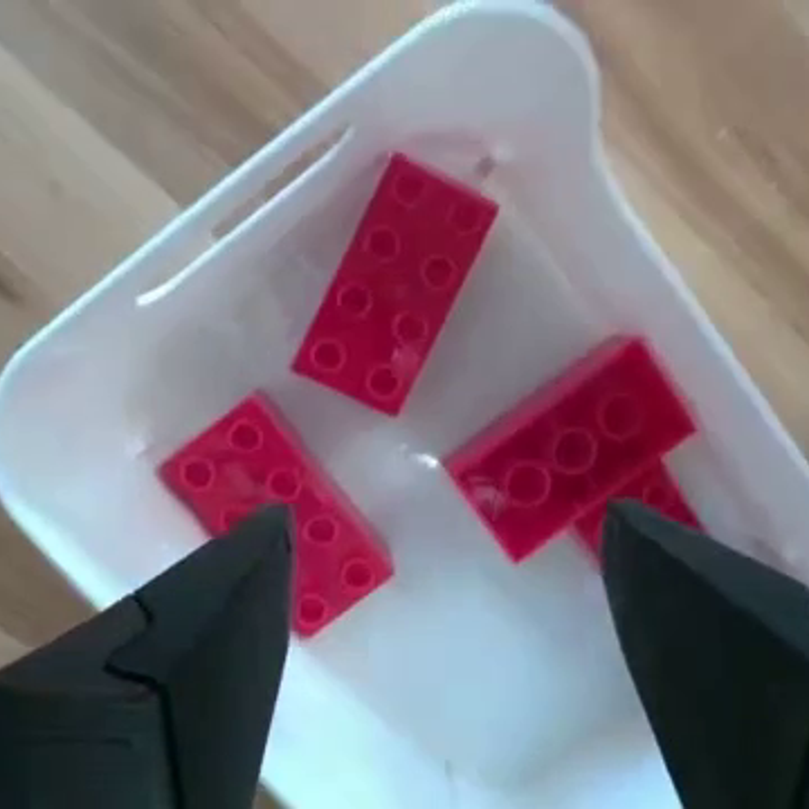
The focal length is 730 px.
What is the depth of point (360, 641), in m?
0.228
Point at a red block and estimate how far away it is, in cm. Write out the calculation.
Location: (414, 246)
Edge pixels: (343, 392), (447, 178)
Size in pixels = sqrt((447 - 343)**2 + (392 - 178)**2) = 238 px
Physical size ~ 6.3 cm
Distance = focal length * physical size / size in pixels = 730 * 6.3 / 238 = 19.3 cm
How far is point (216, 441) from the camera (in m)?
0.196
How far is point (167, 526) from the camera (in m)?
0.219
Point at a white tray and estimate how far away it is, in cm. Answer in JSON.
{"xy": [459, 700], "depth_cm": 23.3}
